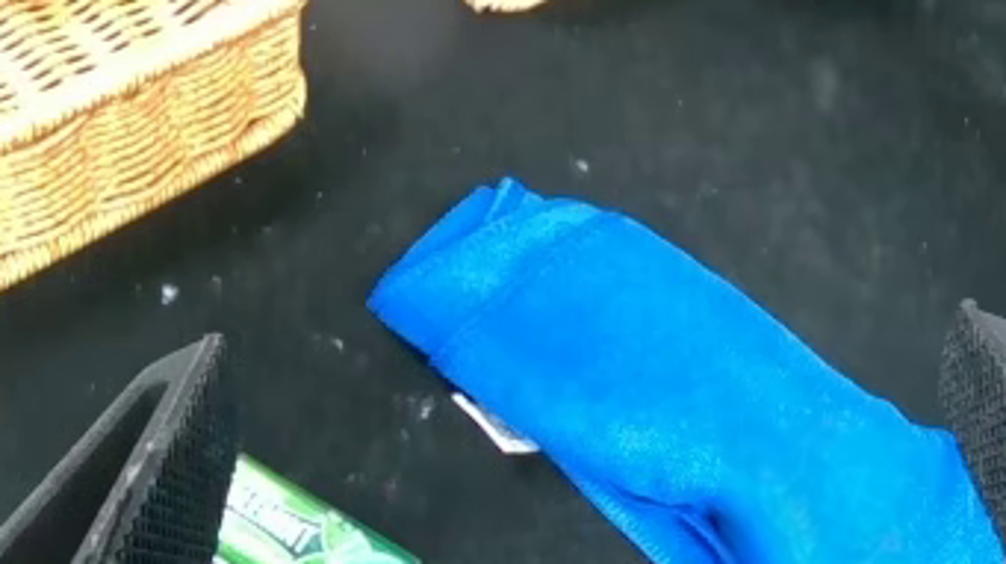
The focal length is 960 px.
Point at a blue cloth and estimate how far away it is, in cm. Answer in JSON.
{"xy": [798, 503], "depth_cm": 26.8}
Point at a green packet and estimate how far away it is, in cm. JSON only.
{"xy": [299, 550], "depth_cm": 26.9}
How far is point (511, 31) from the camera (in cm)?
38.8
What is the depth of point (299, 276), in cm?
32.4
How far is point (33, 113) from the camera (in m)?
0.253
